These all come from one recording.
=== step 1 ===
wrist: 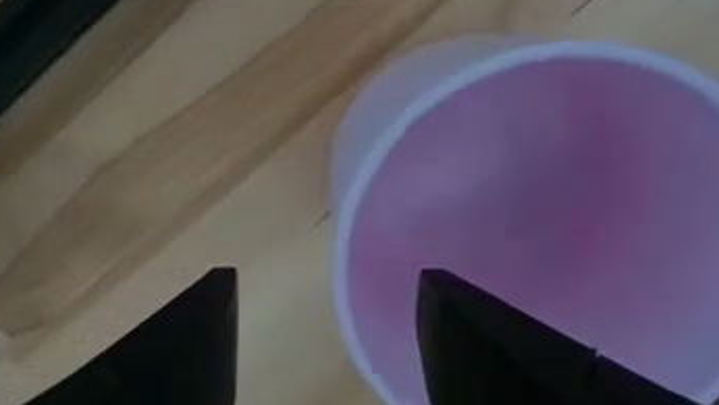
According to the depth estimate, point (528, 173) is 21 cm from the camera.
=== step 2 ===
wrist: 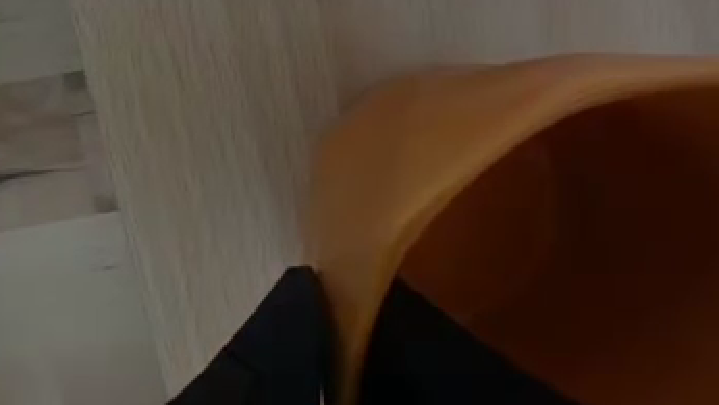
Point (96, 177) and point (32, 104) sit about 3 cm from each other.
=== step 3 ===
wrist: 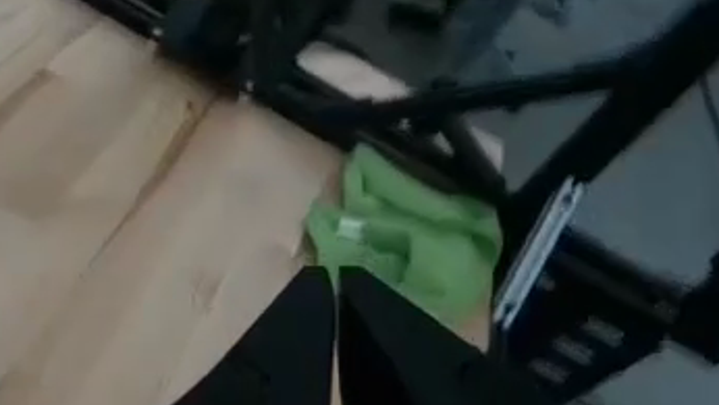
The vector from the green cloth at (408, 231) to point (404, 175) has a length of 9 cm.
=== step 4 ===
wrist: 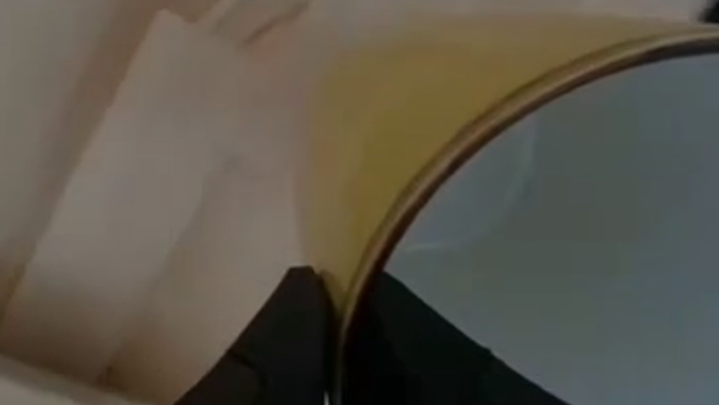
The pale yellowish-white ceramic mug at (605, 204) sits 14 cm from the camera.
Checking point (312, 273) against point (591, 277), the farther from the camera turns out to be point (591, 277).
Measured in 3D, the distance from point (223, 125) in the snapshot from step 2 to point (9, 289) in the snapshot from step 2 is 10 cm.
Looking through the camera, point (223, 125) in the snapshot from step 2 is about 17 cm away.
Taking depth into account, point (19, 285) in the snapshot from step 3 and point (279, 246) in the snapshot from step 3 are 22 cm apart.
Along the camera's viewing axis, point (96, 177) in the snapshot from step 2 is 21 cm out.
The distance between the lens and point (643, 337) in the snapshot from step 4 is 15 cm.
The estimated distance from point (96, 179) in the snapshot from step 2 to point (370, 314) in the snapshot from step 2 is 15 cm.
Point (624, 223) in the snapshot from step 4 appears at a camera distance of 14 cm.
